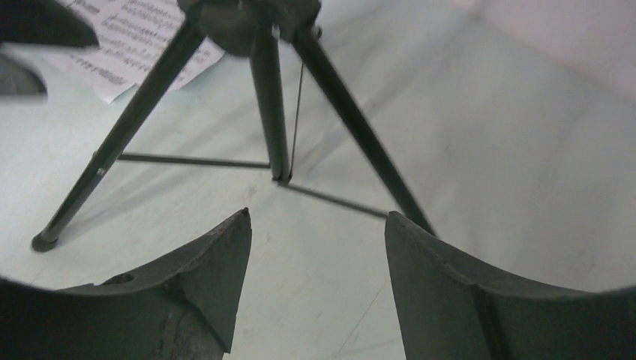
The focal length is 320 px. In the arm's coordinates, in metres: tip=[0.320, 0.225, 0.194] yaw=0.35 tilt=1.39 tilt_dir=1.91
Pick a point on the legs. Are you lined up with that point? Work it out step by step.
Legs: at (270, 112)
Spot straight below the gripper: (313, 287)
Error right in the picture ≈ -0.032 m
Error up in the picture ≈ 0.096 m
Picture right, in the arm's axes = (cos(yaw), sin(yaw)) = (cos(0.35), sin(0.35)) = (0.939, 0.343)
Picture up, in the arm's axes = (-sin(yaw), cos(yaw)) = (-0.343, 0.939)
Move = error right * picture right + error up * picture up = -0.032 * (0.939, 0.343) + 0.096 * (-0.343, 0.939) = (-0.063, 0.079) m
Goal = tip + move = (0.320, 0.225) + (-0.063, 0.079) = (0.257, 0.304) m
Distance to move = sqrt((-0.063)^2 + 0.079^2) = 0.101 m
Lined up (within 0.02 m)? 0.101 >= 0.02, so no
